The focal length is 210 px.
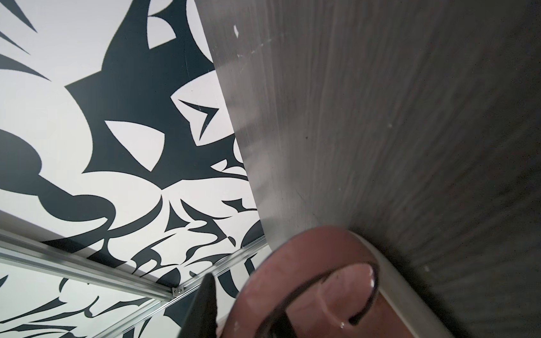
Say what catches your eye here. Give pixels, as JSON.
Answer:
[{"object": "pink mug", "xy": [305, 267]}]

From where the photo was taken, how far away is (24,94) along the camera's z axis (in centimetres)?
21.5

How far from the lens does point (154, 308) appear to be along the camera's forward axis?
28.59 inches

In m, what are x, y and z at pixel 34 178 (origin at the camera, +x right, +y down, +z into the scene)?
(-0.346, 0.013, 0.276)

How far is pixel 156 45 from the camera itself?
253mm

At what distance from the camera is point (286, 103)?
131mm

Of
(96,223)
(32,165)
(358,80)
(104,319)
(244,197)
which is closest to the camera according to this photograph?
(358,80)

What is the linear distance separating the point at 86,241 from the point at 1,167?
0.699ft

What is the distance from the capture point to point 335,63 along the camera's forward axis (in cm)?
8.0

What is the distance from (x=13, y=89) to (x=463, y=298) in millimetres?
394

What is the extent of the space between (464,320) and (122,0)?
337 mm

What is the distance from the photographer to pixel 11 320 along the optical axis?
426 mm

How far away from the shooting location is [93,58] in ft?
0.749

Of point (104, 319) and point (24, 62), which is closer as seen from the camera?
point (24, 62)

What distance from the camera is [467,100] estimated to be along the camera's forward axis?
51mm

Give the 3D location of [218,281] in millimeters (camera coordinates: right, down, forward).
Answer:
(-199, 395, 785)

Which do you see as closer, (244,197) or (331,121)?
(331,121)

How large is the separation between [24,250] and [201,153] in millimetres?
323
